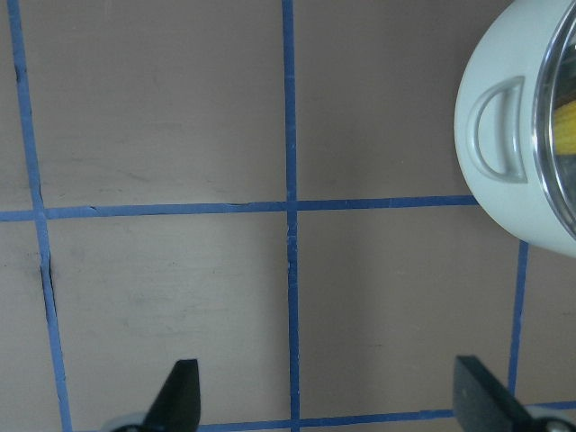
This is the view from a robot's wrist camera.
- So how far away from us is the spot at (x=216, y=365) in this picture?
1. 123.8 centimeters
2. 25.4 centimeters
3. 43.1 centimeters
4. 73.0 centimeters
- 3
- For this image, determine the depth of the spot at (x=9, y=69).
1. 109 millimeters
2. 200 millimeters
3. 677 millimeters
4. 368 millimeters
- 4
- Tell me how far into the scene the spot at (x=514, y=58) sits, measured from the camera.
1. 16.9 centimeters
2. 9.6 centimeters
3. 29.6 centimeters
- 3
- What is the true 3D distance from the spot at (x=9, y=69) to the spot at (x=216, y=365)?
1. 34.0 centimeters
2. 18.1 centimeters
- 1
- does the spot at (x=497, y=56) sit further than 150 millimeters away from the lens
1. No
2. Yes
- 2
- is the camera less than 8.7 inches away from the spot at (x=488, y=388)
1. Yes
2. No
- 1
